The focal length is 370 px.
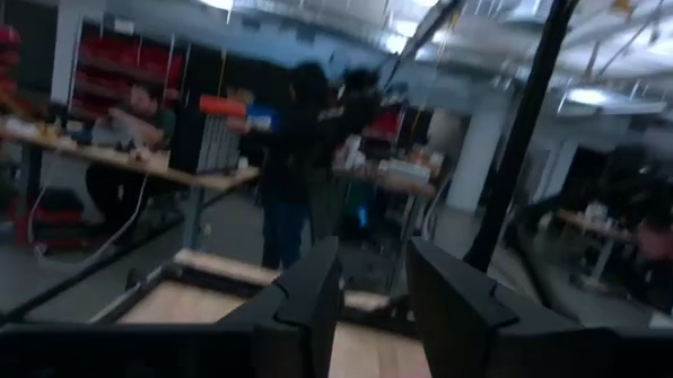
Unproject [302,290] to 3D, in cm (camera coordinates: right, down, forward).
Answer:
(-0.7, 2.0, 7.1)

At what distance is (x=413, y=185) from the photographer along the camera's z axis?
2.549 metres

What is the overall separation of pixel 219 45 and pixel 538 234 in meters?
4.628

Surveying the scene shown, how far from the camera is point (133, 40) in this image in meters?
3.650

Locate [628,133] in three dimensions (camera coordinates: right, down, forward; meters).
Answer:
(3.614, -0.685, 4.395)

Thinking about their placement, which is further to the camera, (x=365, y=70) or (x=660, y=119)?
(x=660, y=119)

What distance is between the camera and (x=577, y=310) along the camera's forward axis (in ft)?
11.403

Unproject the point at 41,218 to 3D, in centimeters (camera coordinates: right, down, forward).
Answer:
(-179.8, 18.0, 224.5)

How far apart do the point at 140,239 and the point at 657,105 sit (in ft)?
18.132

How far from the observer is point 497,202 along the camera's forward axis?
76.8cm

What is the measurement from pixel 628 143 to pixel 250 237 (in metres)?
4.651

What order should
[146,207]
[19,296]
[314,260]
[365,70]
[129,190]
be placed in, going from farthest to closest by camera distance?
[146,207]
[129,190]
[19,296]
[365,70]
[314,260]

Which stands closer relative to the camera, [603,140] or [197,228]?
[197,228]

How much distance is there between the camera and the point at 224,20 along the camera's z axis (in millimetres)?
4061

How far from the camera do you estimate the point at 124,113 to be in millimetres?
2482

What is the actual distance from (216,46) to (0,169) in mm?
2278

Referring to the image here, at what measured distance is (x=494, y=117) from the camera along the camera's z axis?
14.966ft

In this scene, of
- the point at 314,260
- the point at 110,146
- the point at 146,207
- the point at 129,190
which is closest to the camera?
the point at 314,260

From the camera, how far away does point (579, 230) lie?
4.344 m

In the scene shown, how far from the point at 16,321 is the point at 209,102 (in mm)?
1352

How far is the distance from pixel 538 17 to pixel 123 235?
3.707 m

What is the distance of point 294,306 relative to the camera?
0.065m

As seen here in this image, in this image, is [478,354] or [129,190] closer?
[478,354]
